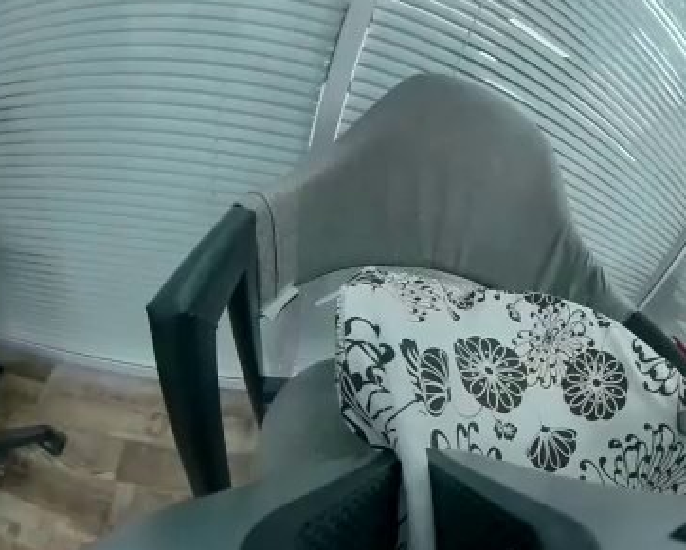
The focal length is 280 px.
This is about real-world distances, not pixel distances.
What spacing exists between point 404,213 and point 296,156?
0.23 m

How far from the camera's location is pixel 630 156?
0.43m

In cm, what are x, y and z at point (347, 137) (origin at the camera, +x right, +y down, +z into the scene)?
(0.1, -13.5, 27.4)

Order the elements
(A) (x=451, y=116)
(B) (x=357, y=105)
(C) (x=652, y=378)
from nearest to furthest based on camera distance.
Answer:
(C) (x=652, y=378), (A) (x=451, y=116), (B) (x=357, y=105)

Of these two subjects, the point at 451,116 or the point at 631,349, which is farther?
the point at 451,116

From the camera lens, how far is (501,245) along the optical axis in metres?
0.38

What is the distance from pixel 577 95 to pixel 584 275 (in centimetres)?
36.0

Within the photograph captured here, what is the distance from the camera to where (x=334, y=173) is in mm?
269

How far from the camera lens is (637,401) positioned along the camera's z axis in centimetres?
15.2

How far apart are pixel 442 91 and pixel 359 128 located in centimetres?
11.8

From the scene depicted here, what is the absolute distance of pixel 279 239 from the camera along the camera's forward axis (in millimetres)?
234

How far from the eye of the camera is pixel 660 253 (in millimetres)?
549

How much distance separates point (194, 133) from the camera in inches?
17.48

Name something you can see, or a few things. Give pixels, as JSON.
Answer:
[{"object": "cushion", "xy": [552, 380]}]

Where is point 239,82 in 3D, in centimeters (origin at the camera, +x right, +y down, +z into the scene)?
(-16.6, -29.5, 40.7)

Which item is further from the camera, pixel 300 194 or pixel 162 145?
pixel 162 145

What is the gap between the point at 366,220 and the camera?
1.082 ft

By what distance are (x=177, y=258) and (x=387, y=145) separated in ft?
1.52
